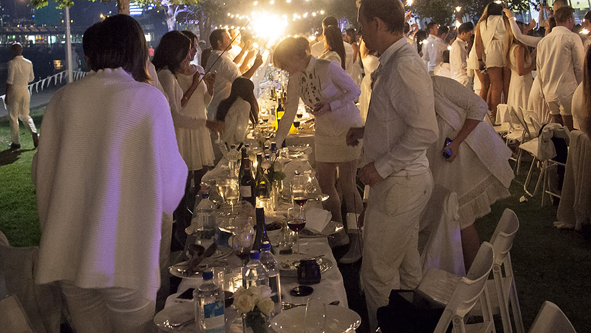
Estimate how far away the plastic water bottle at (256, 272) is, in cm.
261.9
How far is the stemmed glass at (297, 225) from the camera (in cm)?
335.2
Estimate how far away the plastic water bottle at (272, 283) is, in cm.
267.2
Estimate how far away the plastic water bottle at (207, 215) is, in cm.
366.4
